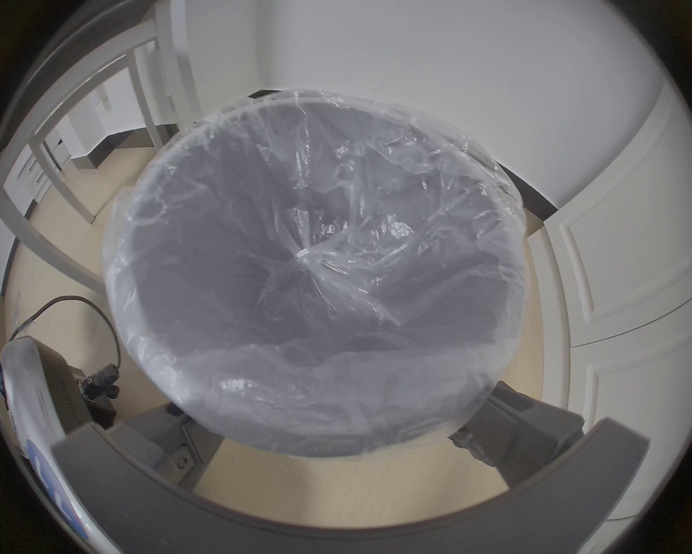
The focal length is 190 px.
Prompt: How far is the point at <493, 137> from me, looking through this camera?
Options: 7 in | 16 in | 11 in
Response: 16 in

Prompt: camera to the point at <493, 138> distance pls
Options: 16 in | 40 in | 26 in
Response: 16 in

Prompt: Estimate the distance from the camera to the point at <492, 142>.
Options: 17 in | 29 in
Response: 17 in

